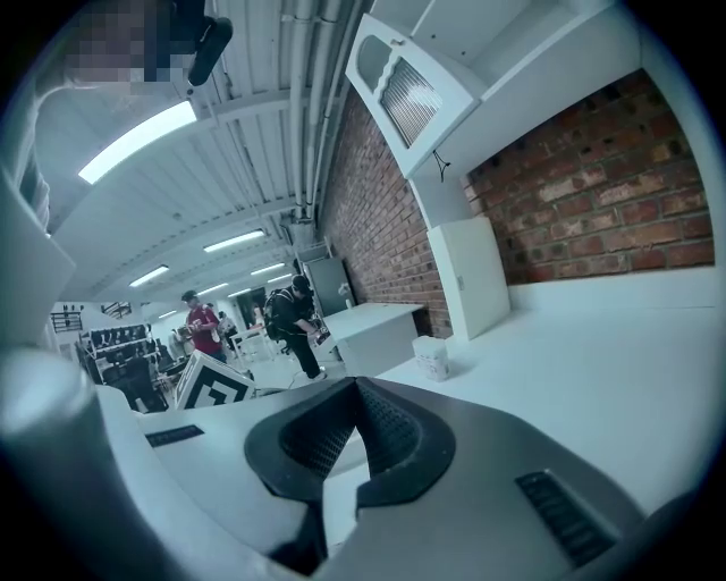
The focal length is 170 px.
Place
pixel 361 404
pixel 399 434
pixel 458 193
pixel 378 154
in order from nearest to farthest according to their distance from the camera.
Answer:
pixel 399 434 → pixel 361 404 → pixel 458 193 → pixel 378 154

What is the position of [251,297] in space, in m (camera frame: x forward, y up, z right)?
(3.488, -0.135, -2.512)

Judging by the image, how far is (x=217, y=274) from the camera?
3298 mm

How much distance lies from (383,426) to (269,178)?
9.556 ft

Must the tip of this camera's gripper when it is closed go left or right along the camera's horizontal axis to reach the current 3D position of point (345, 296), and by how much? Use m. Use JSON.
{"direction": "left", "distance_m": 0.194}

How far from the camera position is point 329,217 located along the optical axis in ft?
8.315

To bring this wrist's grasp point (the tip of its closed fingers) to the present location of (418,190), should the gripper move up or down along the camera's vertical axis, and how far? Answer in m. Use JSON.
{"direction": "up", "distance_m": 0.359}

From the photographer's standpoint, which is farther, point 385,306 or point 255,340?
point 255,340

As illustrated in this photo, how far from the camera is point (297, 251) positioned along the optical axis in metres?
2.829

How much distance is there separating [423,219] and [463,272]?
0.574 m

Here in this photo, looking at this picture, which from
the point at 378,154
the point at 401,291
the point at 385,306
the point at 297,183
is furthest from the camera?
the point at 297,183

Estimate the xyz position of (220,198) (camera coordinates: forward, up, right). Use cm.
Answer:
(191.7, 138.9, -209.3)

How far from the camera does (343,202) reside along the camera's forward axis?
1.844 m

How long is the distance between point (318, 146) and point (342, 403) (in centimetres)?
213.8

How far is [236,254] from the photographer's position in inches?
134.00

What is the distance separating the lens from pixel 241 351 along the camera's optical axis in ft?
11.042

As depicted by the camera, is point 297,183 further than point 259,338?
No

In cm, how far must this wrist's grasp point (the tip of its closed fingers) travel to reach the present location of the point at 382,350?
95.1

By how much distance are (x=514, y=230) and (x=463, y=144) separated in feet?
1.131

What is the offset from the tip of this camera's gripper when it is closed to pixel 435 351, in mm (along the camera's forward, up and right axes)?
(202, -62, 148)

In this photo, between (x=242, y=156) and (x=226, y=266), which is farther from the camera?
(x=226, y=266)

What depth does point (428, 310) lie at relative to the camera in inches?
42.64

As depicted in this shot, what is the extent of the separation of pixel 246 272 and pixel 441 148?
165.80 inches

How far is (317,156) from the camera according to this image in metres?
1.583

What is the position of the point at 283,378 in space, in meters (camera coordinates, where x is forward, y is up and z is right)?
(2.339, -1.331, -1.218)

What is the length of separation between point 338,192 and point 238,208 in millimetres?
1860

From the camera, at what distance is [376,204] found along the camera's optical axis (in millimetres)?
1237
